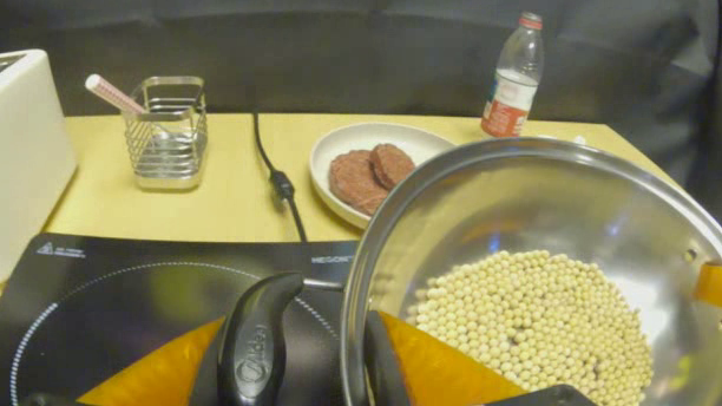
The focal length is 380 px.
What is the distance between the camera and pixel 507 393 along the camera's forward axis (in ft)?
0.30

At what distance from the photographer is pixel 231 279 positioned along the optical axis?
23.9 cm

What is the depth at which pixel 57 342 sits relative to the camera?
6.42 inches

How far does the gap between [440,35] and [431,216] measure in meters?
0.46

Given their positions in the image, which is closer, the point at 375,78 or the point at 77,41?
the point at 77,41

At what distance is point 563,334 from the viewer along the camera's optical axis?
21.0 cm

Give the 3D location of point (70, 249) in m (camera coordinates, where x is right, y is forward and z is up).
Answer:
(-0.218, 0.224, -0.049)

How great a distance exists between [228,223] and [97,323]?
19.4 cm

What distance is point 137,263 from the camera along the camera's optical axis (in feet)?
0.76

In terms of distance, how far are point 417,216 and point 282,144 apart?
33.7cm

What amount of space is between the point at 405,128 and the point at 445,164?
1.032 ft

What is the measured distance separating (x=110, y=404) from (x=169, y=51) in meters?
0.52

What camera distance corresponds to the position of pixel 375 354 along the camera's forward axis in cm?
11.9

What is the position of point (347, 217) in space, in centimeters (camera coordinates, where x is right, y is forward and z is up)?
(-1.3, 37.9, -1.7)

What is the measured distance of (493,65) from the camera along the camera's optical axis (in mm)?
598

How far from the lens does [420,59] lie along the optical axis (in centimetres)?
56.5

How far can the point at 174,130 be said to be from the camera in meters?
0.35

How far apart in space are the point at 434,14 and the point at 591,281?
0.48 metres

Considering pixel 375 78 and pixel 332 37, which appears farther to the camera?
pixel 375 78

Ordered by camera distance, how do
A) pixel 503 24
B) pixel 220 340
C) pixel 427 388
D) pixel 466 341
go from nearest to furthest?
pixel 427 388 → pixel 220 340 → pixel 466 341 → pixel 503 24

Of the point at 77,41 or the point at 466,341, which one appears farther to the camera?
the point at 77,41

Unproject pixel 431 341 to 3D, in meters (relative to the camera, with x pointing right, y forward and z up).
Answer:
(0.027, 0.127, -0.057)

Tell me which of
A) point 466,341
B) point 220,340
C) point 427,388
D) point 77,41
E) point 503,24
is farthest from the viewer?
point 503,24
